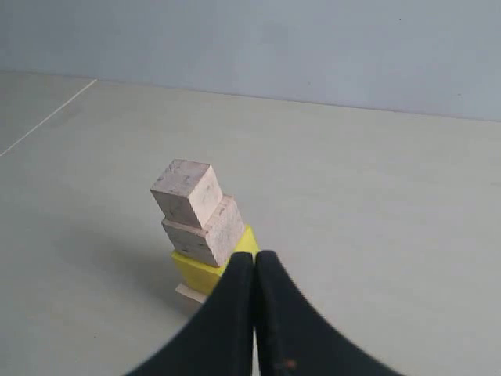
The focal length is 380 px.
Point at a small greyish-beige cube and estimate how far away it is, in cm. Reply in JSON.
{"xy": [186, 192], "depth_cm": 30.9}
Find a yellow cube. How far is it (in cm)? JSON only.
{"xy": [200, 277], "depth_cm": 37.9}
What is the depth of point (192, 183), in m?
0.315
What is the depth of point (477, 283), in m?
0.437
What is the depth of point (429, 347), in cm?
39.9
